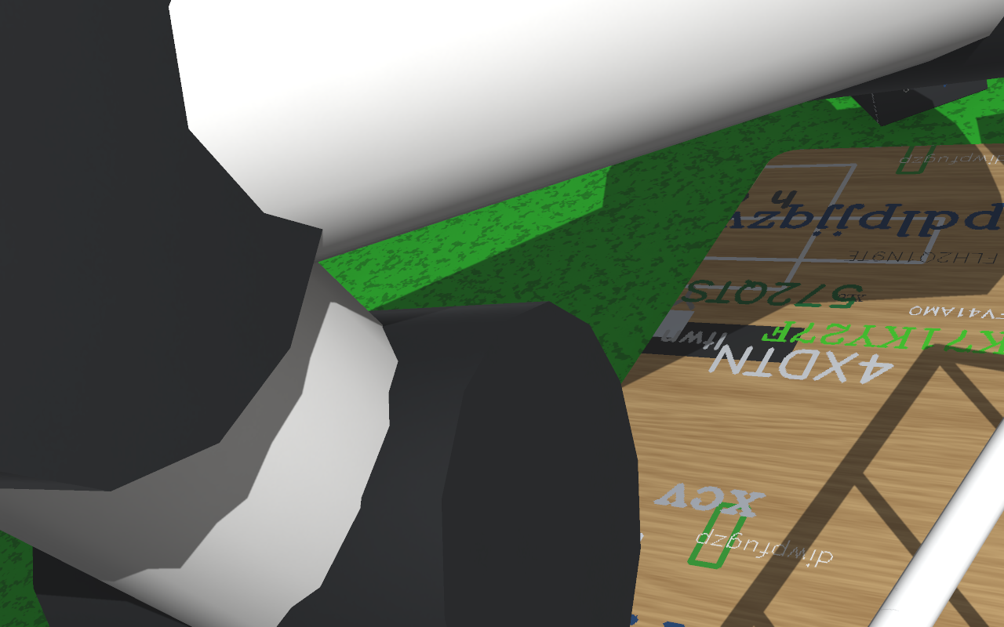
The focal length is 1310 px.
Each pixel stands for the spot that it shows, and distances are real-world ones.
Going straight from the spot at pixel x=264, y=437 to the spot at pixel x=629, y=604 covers 13.4cm.
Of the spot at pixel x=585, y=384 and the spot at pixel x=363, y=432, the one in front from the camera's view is the spot at pixel x=363, y=432.
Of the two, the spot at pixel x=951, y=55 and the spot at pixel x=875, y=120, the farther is the spot at pixel x=875, y=120.
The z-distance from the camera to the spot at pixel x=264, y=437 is 23.8cm.
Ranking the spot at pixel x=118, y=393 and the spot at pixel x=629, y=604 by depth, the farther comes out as the spot at pixel x=629, y=604.
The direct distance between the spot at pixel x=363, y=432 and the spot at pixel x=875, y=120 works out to 54.2cm.
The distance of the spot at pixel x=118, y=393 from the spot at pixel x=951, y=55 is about 23.4cm.
